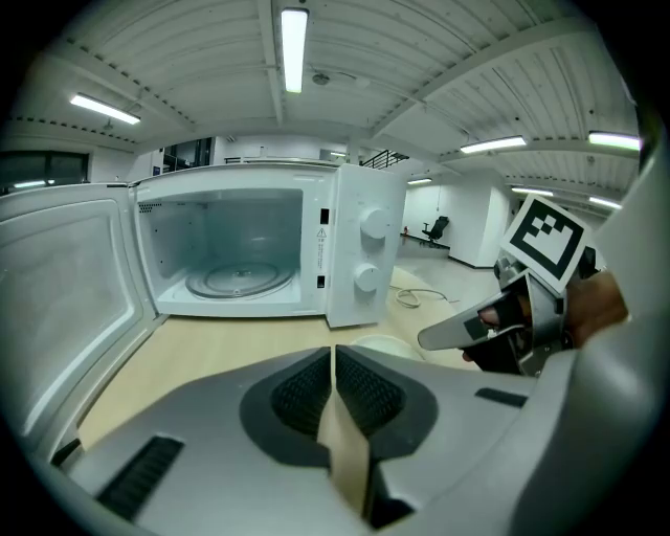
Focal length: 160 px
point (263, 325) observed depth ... 10.4 inches
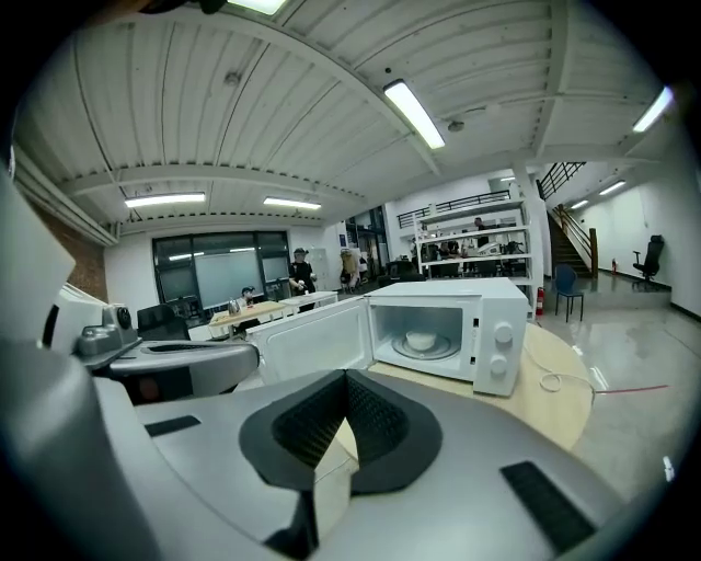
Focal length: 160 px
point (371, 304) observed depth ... 21.0 inches
